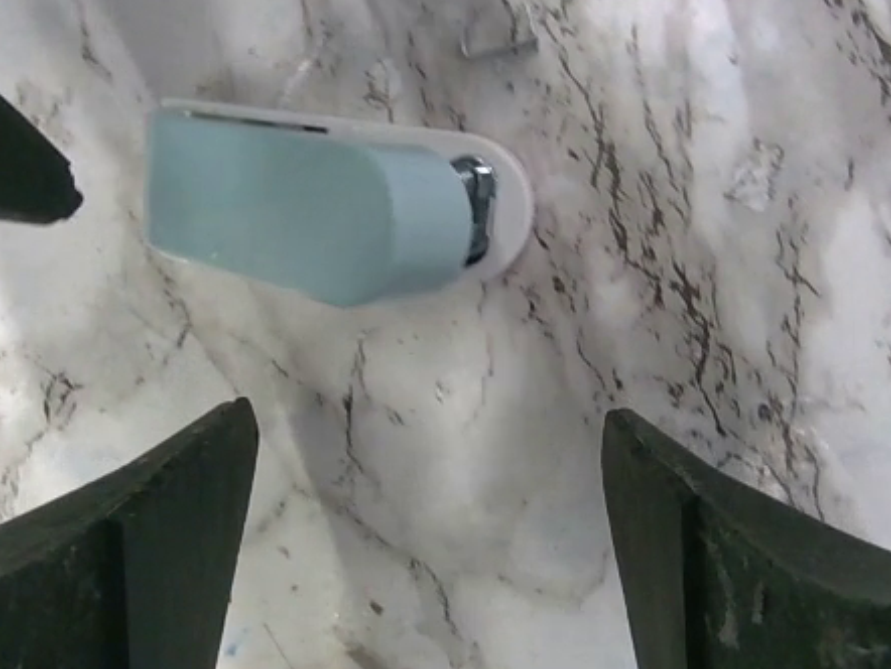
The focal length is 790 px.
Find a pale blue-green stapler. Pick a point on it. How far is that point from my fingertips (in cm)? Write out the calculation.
Where the fingertips would meet: at (424, 429), depth ~ 14.9 cm
Pale blue-green stapler: at (339, 210), depth ~ 10.1 cm
Ahead = object depth - fingertip depth = 10.1 - 14.9 = -4.8 cm
Right of the fingertips ~ -0.9 cm
Down from the fingertips ~ -3.4 cm
Straight-line distance = sqrt(ahead**2 + right**2 + down**2) = sqrt((-4.8)**2 + (-0.9)**2 + (-3.4)**2) = 6.0 cm
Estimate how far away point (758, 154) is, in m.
0.136
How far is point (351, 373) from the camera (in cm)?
16.1
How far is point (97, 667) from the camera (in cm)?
8.6
